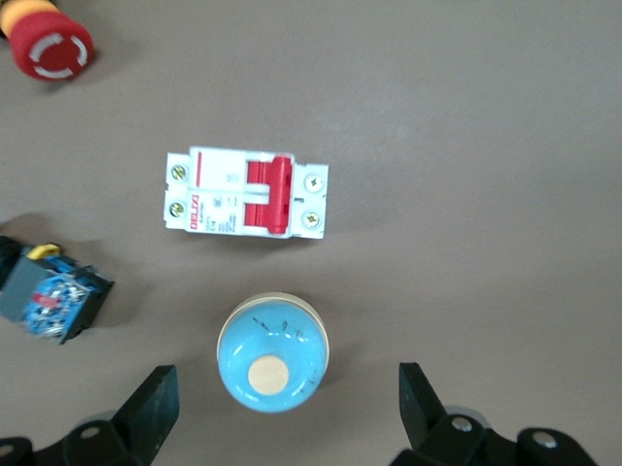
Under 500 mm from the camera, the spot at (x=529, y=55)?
yes
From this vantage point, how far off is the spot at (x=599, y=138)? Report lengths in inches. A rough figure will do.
9 in
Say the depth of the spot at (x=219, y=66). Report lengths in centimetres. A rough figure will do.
22 cm
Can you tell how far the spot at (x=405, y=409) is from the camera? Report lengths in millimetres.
138 mm
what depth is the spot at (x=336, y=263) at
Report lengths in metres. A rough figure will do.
0.23 m
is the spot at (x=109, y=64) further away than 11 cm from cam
yes
